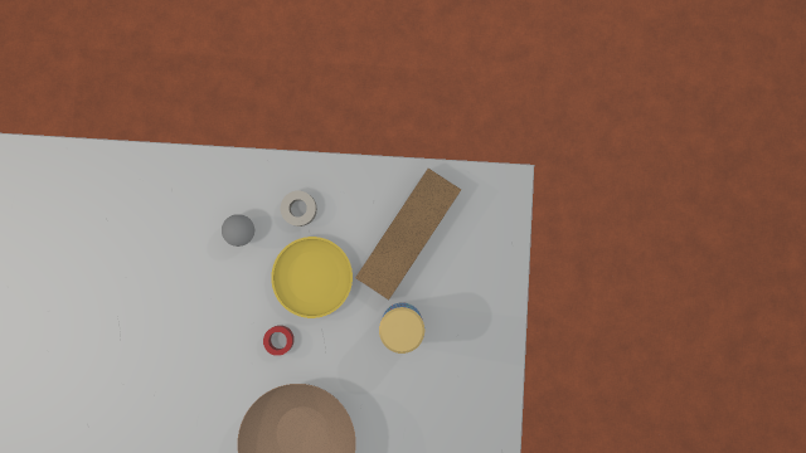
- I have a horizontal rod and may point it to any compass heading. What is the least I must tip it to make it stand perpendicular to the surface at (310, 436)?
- 90 degrees.
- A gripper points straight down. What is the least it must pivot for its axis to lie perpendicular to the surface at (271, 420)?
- 34 degrees.
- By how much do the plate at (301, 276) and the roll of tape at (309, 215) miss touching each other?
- 2 centimetres.
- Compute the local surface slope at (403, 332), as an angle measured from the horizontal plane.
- 0 degrees.
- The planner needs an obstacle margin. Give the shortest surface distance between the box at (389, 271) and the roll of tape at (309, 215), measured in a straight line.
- 12 centimetres.
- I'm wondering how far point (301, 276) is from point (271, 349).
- 14 centimetres.
